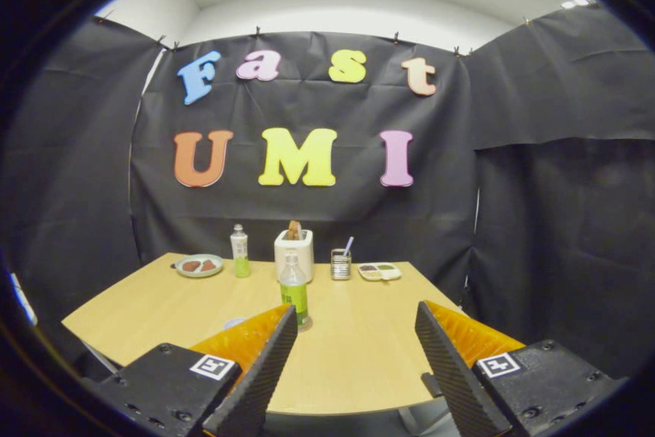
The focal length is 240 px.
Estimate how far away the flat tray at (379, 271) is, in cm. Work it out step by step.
Physical span ≈ 16.1 cm
Edges: (358, 272), (400, 272)
Span in the image = 400 - 358 = 42 px
Depth = focal length * physical span / span in the image = 240 * 16.1 / 42 = 92.0 cm
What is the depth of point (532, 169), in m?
0.762
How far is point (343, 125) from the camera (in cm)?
105.4
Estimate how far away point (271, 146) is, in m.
1.010
